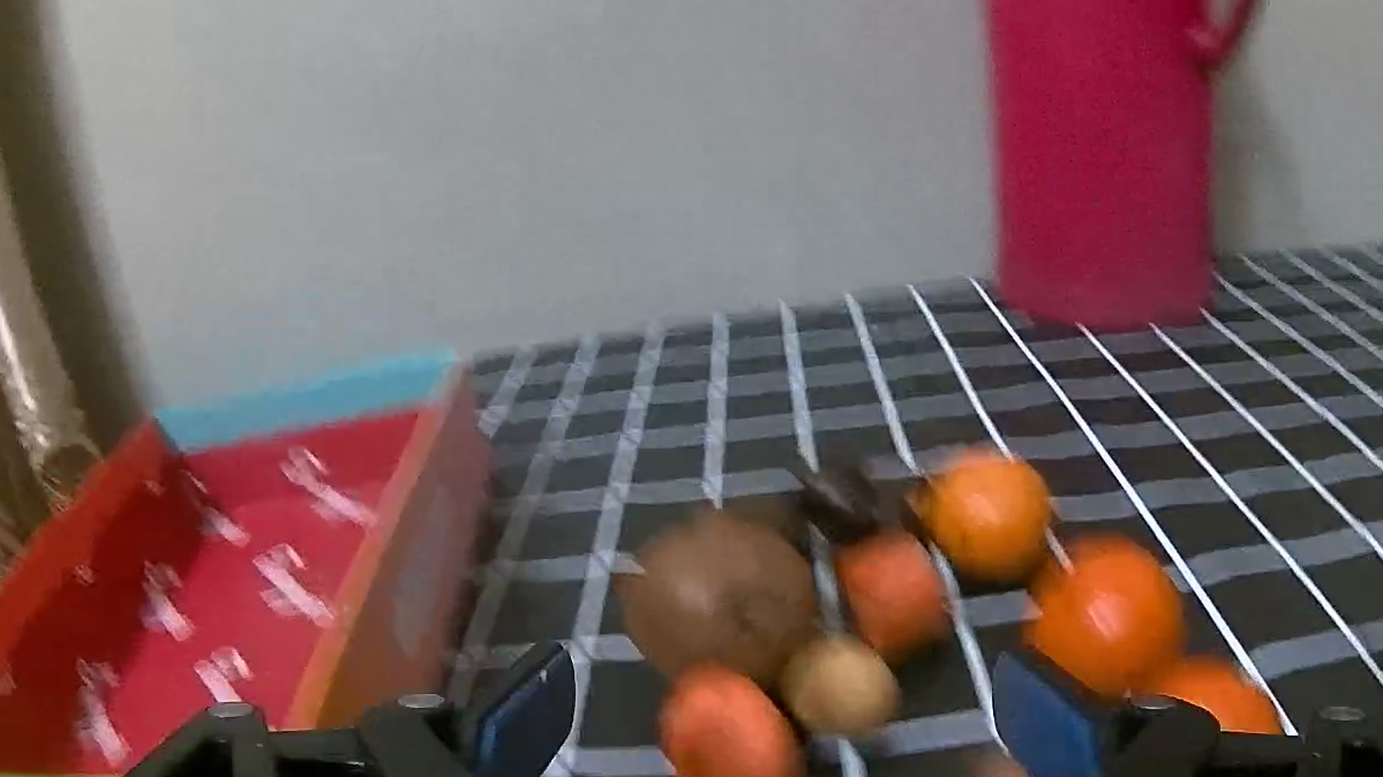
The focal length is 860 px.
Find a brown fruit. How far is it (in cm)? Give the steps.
Position in the image: (719, 589)
Edges: (652, 540), (785, 662)
Size in pixels = √((785 - 652)² + (662 - 540)²) = 180 px
Actual size ≈ 4.7 cm
Depth = focal length × actual size / size in pixels = 860 × 4.7 / 180 = 22.5 cm
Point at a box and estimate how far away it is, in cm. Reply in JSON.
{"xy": [277, 552], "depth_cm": 31.9}
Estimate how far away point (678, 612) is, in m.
0.21
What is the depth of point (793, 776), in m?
0.19
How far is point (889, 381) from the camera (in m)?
0.41
